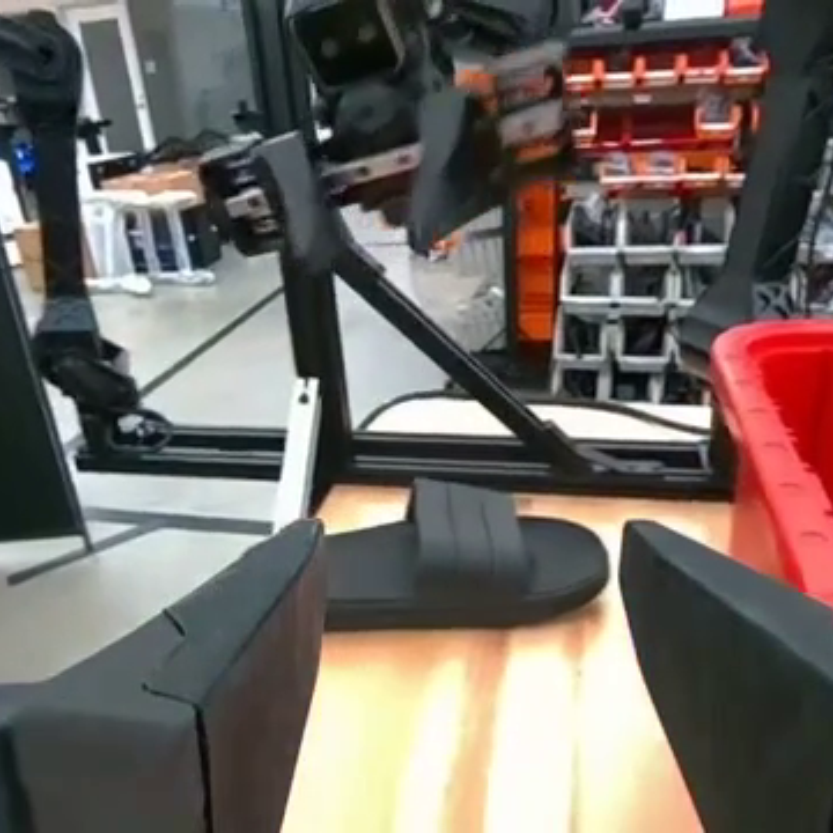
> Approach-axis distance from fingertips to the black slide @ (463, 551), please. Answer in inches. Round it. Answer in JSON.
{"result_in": 13}
